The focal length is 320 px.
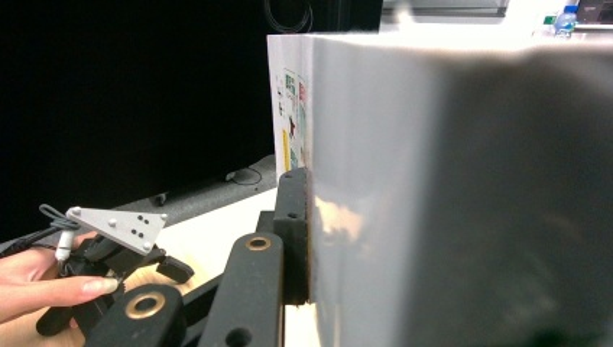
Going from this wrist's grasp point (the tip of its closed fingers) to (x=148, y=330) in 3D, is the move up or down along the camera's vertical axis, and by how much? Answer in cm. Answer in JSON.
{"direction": "down", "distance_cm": 2.2}

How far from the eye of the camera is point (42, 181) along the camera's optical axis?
1126mm

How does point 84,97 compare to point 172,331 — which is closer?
point 172,331

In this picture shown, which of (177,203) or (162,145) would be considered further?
(177,203)

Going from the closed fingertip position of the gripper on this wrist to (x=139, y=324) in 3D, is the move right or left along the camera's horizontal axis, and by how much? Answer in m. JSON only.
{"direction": "left", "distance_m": 0.040}

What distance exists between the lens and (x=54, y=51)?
38.92 inches

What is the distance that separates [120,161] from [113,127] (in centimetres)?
14.9

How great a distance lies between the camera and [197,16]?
1.23 meters

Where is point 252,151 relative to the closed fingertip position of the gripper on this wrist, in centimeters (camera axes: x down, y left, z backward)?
(-13.0, 30.2, -162.4)

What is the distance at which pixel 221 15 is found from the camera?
4.244 ft

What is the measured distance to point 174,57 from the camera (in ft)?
4.07

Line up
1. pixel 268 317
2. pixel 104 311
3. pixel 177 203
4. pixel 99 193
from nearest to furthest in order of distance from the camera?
pixel 268 317 < pixel 104 311 < pixel 99 193 < pixel 177 203

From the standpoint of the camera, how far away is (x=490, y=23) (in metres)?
1.24

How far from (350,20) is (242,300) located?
1563mm

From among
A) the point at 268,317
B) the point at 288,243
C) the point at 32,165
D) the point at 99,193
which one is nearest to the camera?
the point at 268,317

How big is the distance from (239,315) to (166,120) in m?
1.42

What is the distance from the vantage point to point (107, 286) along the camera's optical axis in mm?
277

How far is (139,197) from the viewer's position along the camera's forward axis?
1.41m

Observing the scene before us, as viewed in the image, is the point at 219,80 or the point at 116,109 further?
the point at 219,80

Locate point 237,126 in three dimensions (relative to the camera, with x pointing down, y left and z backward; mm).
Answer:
(-239, 344, -1599)

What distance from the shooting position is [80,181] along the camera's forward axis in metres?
1.21

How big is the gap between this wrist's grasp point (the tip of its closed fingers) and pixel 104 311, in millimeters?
270

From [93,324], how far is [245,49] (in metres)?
1.35

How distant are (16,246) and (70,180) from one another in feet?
3.60

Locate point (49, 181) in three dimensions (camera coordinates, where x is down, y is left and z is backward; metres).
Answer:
(0.029, 0.938, -1.143)

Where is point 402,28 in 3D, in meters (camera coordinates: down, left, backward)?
(-0.711, -0.475, -1.527)

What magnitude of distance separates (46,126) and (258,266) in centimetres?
132.9
